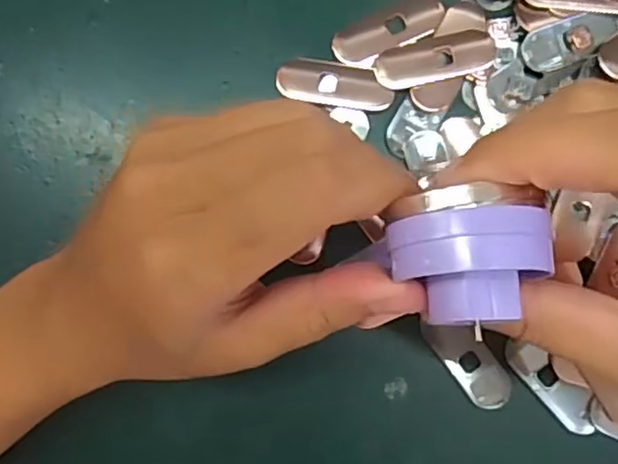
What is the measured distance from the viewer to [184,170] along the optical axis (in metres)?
0.157

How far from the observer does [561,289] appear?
0.168 metres

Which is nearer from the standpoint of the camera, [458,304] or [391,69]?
[458,304]

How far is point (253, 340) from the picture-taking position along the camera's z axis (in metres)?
0.179

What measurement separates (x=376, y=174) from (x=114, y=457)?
0.631 ft

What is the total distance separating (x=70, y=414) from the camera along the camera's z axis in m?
0.270

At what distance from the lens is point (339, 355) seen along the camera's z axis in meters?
0.276

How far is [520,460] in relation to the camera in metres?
0.276

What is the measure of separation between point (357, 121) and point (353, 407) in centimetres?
12.3

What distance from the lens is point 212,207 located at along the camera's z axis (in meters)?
0.149

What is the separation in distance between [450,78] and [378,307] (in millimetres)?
150

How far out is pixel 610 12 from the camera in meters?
0.277

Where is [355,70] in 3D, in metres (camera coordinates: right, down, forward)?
(0.020, -0.070, 0.278)

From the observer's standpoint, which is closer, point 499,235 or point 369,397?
point 499,235

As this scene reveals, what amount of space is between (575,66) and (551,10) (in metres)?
0.026

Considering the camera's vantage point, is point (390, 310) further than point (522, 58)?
No

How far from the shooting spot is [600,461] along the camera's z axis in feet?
0.905

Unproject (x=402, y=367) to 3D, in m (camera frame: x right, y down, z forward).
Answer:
(0.040, 0.058, 0.277)

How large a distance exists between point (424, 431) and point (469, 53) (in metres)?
0.161

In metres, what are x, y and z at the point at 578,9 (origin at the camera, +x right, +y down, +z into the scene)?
(0.113, -0.094, 0.277)

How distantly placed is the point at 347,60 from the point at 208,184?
5.73 inches
